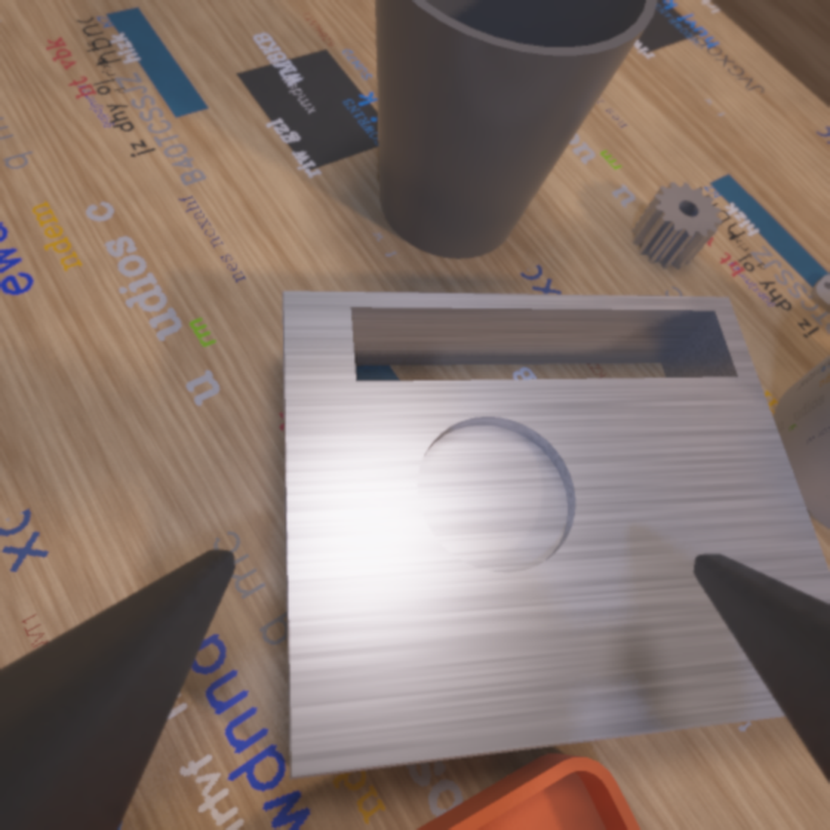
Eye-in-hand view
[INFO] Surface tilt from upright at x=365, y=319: 0°
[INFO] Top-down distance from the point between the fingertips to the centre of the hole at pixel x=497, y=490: 3.1 cm
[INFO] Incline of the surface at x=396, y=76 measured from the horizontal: 83°
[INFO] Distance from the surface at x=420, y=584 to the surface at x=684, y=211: 19.7 cm
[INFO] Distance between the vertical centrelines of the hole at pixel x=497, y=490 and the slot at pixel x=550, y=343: 5.3 cm
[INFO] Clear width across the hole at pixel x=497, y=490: 4.5 cm
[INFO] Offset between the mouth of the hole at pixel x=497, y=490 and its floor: 0.6 cm
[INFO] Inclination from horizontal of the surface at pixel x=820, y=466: 86°
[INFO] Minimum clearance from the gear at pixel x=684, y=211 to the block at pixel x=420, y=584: 4.0 cm
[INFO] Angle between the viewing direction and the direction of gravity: 27°
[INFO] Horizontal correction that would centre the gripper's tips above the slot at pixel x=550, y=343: 8.4 cm
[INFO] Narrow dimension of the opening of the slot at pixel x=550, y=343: 2.6 cm
